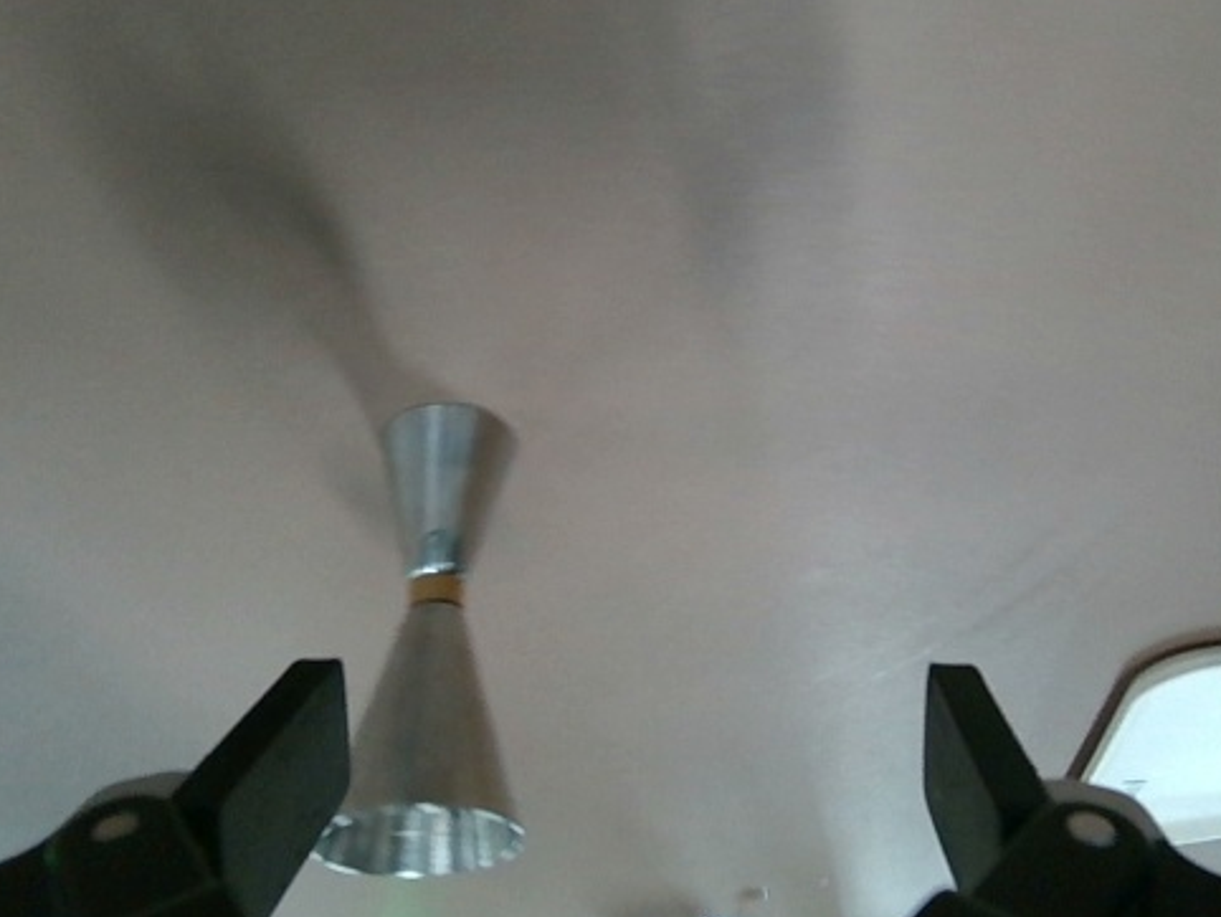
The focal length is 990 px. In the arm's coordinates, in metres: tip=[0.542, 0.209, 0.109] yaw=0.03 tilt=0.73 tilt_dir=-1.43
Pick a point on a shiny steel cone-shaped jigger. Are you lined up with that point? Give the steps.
Shiny steel cone-shaped jigger: at (426, 809)
Spot straight below the gripper: (605, 255)
Error right in the image ≈ -0.048 m
Error up in the image ≈ -0.060 m
Image right, in the arm's axes = (cos(yaw), sin(yaw)) = (cos(0.03), sin(0.03)) = (1.000, 0.030)
Image up, in the arm's axes = (-sin(yaw), cos(yaw)) = (-0.030, 1.000)
Move = error right × image right + error up × image up = -0.048 × (1.000, 0.030) + (-0.060) × (-0.030, 1.000) = (-0.046, -0.061) m
Goal = tip + move = (0.542, 0.209) + (-0.046, -0.061) = (0.496, 0.148) m
Distance to move = √((-0.046)² + (-0.061)²) = 0.076 m
Lined up (within 0.02 m)? 0.076 ≥ 0.02, so no
